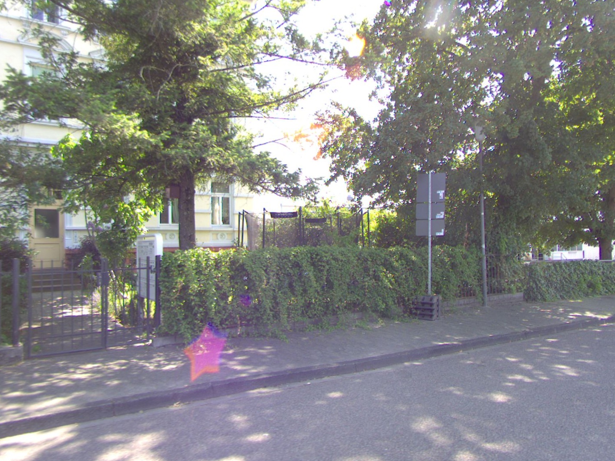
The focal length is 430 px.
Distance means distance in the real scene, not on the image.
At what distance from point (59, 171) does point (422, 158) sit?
8.21 metres

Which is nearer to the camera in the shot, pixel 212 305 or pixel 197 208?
pixel 212 305

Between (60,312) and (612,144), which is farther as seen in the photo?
(612,144)

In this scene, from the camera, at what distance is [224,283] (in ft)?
21.9

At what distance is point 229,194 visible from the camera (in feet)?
65.4

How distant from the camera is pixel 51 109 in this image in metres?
5.51

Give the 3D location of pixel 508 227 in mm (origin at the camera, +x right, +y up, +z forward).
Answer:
(5426, 68, 12121)

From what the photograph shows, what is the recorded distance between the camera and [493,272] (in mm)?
12232

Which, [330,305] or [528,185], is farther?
[528,185]

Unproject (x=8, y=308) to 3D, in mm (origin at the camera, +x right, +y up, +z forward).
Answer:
(-5032, -1254, 6828)

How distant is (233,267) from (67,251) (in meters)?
11.7

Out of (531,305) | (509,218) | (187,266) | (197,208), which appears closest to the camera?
(187,266)

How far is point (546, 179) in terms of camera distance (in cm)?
1121

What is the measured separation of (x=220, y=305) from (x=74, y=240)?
39.1 ft

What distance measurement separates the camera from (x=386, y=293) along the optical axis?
9.05 m

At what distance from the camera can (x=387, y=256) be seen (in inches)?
358

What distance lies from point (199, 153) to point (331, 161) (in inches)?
345

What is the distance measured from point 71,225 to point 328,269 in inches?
479

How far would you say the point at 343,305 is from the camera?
9191mm

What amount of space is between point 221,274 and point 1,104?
397cm

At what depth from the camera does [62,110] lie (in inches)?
232

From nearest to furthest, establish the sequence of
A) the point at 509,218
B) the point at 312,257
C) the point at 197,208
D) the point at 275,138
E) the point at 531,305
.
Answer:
the point at 312,257 < the point at 275,138 < the point at 531,305 < the point at 509,218 < the point at 197,208

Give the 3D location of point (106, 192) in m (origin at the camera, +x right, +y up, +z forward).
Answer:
(-5.34, 0.96, 10.97)
